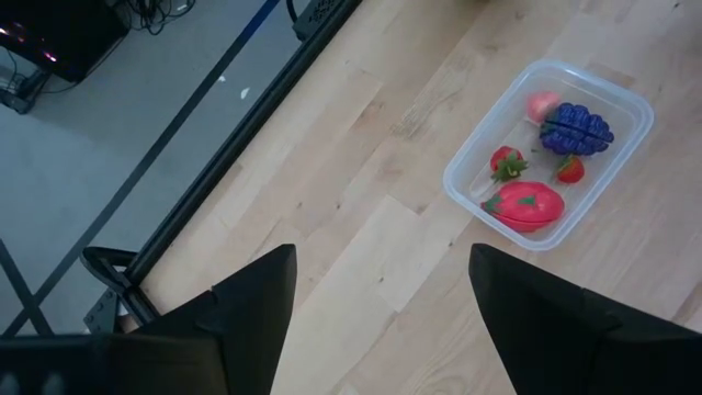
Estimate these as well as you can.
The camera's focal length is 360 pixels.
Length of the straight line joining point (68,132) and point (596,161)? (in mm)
roughly 2475 mm
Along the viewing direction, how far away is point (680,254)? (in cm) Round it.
32 cm, roughly.
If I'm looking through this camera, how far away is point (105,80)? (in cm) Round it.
About 198 cm from the camera.
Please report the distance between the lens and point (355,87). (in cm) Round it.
Maybe 47 cm.
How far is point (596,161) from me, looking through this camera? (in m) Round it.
About 0.36 m.
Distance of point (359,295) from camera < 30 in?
yes
